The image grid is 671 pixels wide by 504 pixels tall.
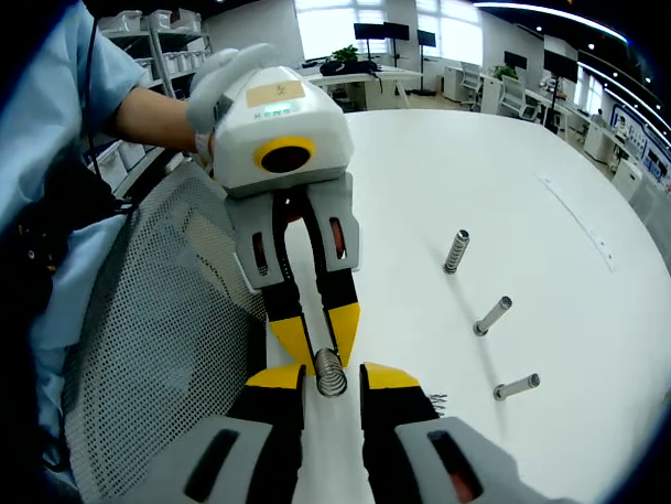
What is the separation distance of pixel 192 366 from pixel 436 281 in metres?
0.27

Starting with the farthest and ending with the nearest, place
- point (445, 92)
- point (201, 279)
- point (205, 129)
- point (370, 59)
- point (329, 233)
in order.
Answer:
point (445, 92) > point (370, 59) > point (201, 279) > point (329, 233) > point (205, 129)

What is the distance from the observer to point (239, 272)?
11.65 inches

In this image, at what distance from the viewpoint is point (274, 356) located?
0.687ft

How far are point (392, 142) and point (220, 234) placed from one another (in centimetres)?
41.7

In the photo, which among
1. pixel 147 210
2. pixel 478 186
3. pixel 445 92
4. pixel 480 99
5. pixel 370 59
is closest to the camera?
pixel 147 210

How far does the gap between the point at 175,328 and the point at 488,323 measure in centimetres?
29.9

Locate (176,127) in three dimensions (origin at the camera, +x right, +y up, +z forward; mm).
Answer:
(-150, 119, 159)

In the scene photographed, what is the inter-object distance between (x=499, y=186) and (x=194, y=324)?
51.8 centimetres

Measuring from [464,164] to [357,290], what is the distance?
1.181ft

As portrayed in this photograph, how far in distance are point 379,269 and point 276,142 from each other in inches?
8.04

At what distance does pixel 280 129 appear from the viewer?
0.08m

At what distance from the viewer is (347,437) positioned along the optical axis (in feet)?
0.50

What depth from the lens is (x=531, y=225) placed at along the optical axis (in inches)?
10.93

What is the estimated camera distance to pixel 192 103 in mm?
78

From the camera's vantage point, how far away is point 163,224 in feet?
0.65

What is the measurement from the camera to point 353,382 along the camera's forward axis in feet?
0.61

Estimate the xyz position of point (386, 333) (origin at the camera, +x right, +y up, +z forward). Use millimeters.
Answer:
(50, -80, 214)

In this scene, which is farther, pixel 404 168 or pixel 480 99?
pixel 480 99

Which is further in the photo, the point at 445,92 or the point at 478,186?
the point at 445,92

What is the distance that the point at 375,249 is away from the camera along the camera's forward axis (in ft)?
0.93

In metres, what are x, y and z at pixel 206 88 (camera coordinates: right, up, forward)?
(-0.060, 0.077, 0.076)

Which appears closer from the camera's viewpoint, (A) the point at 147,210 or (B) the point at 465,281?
(A) the point at 147,210
